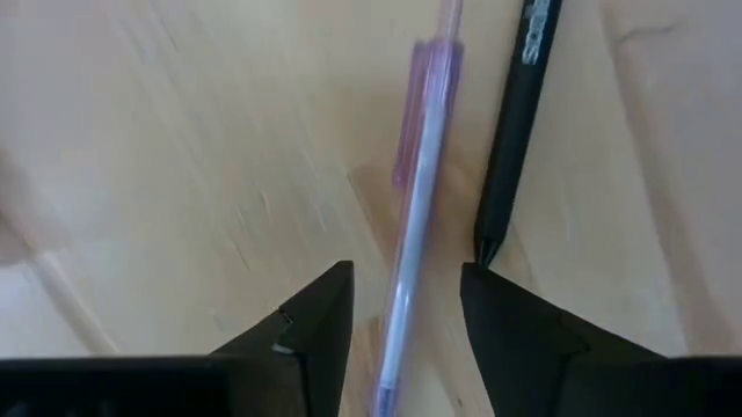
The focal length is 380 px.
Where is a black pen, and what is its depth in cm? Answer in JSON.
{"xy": [517, 127], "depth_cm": 11.7}
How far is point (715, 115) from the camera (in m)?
0.12
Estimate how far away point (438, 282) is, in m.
0.13
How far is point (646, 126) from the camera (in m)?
0.12
